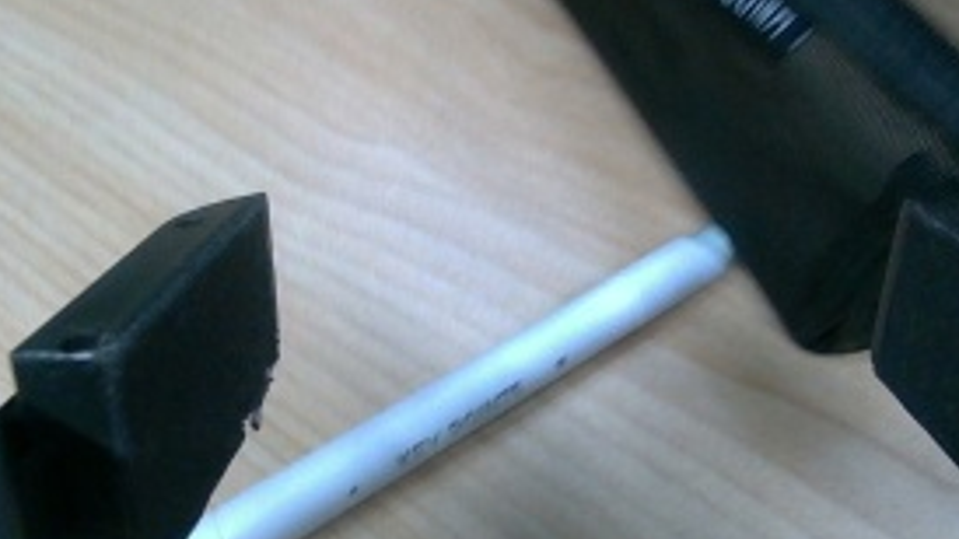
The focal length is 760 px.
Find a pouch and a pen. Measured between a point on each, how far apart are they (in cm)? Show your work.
Pouch: at (782, 50), depth ≈ 13.5 cm
Pen: at (439, 425), depth ≈ 14.9 cm
Difference in the image plane ≈ 9.4 cm
Depth difference = 14.9 − 13.5 = 1.4 cm
Distance = √(difference in the image plane² + depth difference²) = √(9.4² + 1.4²) = 9.5 cm
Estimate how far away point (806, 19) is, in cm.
13.1
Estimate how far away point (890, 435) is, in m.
0.156
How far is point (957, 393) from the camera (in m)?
0.082
